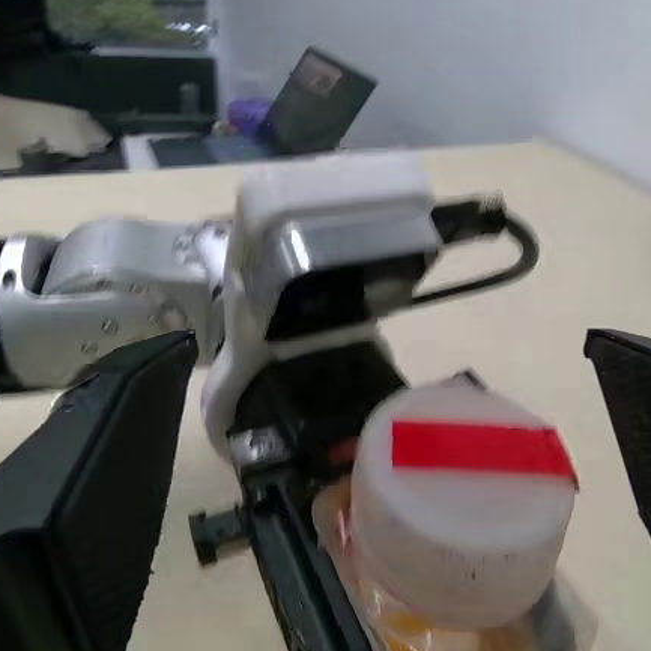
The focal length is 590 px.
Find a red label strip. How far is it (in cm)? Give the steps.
Location: (424, 445)
Edge pixels: (393, 439), (569, 457)
Apparent size = √((569 − 393)² + (457 − 439)²) = 177 px
Real size ≈ 3.2 cm
Distance from the camera = focal length × real size ÷ apparent size = 590 × 3.2 ÷ 177 = 10.7 cm
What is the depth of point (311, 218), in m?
0.135
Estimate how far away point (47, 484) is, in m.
0.060
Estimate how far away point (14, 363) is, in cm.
21.3
